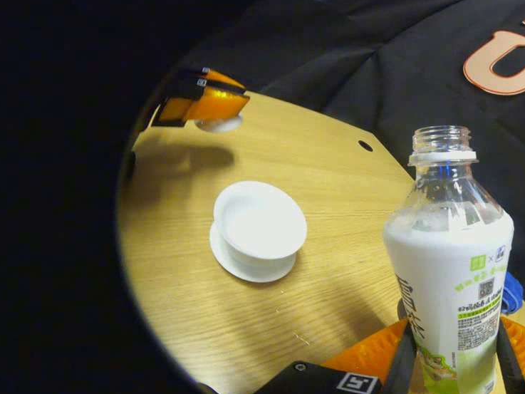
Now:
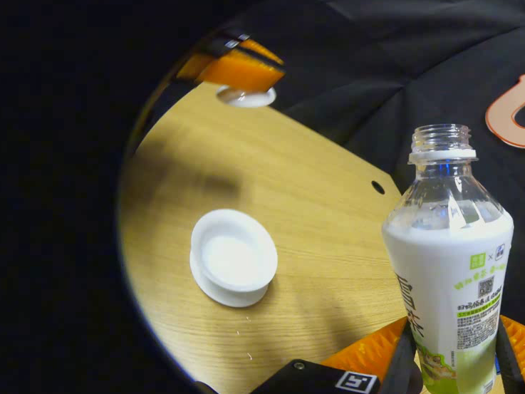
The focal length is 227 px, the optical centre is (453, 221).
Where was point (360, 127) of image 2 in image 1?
[336, 92]
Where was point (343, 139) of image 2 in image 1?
[321, 105]
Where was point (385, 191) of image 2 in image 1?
[372, 148]
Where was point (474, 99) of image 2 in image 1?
[449, 55]
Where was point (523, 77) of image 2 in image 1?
[497, 33]
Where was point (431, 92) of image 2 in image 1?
[405, 52]
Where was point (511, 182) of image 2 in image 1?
[496, 127]
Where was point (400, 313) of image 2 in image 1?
hidden
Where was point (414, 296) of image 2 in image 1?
on the gripper
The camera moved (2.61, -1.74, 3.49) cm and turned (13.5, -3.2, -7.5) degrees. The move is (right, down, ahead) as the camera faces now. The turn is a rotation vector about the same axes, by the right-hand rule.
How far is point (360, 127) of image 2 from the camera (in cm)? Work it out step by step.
In image 1: (336, 92)
Lens distortion: too large to triangulate
Depth ≈ 81.6 cm
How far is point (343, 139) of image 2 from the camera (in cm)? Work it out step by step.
In image 1: (321, 105)
Lens distortion: too large to triangulate
Depth ≈ 81.1 cm
